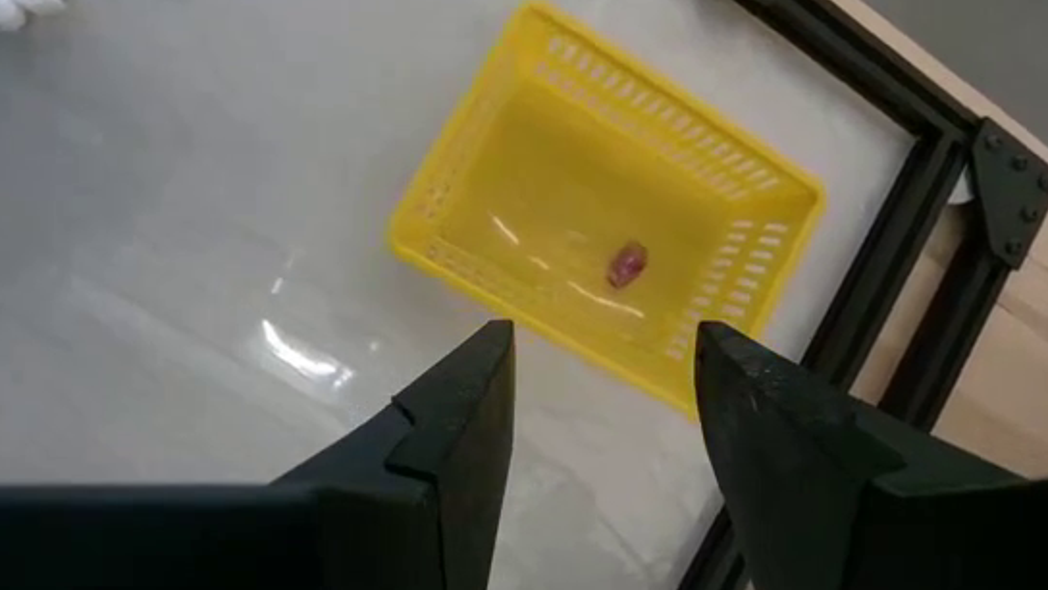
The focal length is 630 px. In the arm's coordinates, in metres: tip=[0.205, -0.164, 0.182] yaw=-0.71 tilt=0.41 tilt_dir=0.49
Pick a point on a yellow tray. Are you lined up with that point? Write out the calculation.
Yellow tray: pixel (526, 159)
Going straight down, the gripper lands at: (528, 303)
Offset right in the picture ≈ 0.002 m
Offset up in the picture ≈ 0.067 m
Picture right, in the arm's axes = (cos(yaw), sin(yaw)) = (cos(-0.71), sin(-0.71)) = (0.758, -0.652)
Picture up, in the arm's axes = (-sin(yaw), cos(yaw)) = (0.652, 0.758)
Move = offset right · picture right + offset up · picture up = 0.002 · (0.758, -0.652) + 0.067 · (0.652, 0.758) = (0.045, 0.049) m
Goal = tip + move = (0.205, -0.164) + (0.045, 0.049) = (0.250, -0.115) m
Length of the move = √(0.045² + 0.049²) = 0.067 m
Lined up (within 0.02 m)? 0.067 ≥ 0.02, so no
